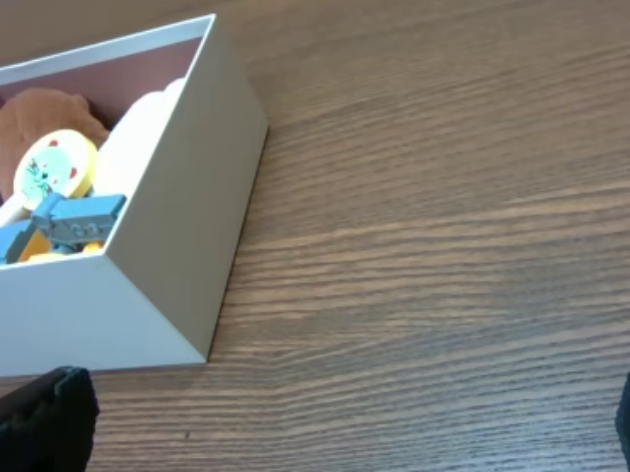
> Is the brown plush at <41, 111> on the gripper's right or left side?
left
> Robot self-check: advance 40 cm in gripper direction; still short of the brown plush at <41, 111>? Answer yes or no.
No
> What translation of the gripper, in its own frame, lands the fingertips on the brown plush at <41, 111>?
Left 19.7 cm / down 2.4 cm / forward 26.7 cm
